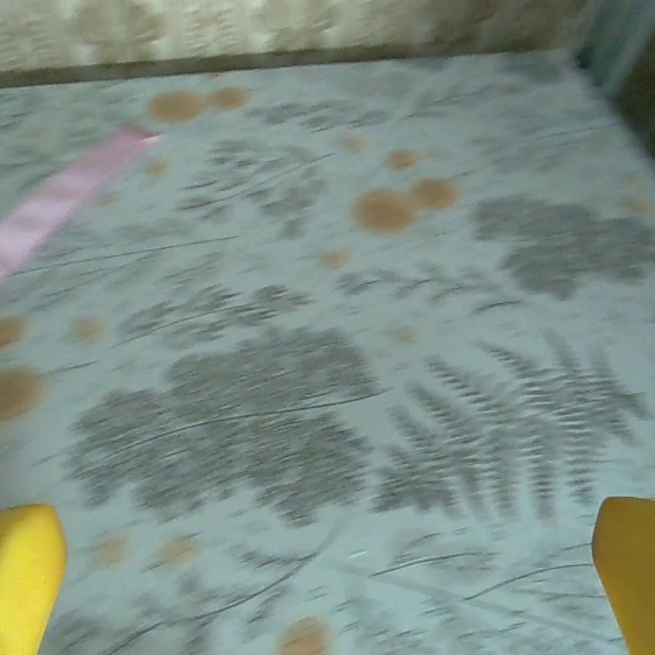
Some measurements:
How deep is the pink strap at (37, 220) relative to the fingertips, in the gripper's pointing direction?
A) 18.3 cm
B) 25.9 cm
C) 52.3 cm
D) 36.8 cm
B

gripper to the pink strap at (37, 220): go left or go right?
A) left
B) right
A

